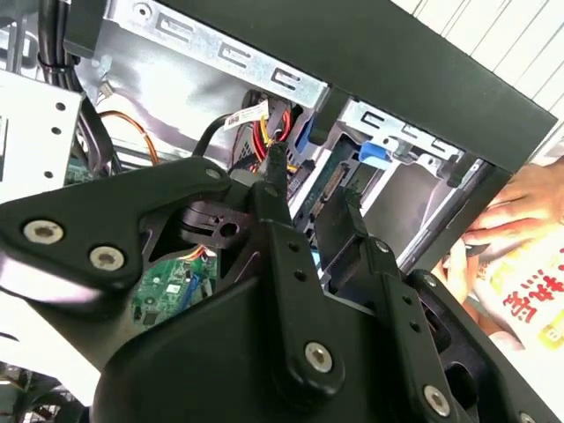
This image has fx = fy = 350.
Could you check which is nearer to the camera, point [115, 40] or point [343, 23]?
Point [343, 23].
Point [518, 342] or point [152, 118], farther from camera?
Point [518, 342].
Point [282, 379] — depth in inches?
2.4 inches.
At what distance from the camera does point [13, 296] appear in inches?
2.4 inches.
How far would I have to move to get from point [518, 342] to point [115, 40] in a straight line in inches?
30.1 inches.
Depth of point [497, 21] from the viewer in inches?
12.8 inches.
